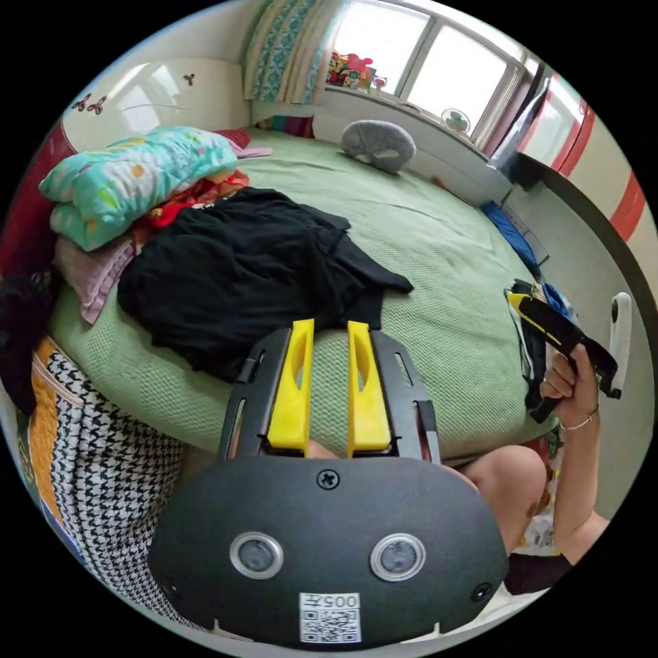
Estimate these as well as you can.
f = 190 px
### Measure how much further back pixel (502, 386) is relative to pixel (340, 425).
Around 68 millimeters, I think.

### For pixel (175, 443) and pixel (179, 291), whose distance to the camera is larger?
Probably pixel (175, 443).

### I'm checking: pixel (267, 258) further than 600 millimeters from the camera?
No.

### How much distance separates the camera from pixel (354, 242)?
324 millimeters, roughly.

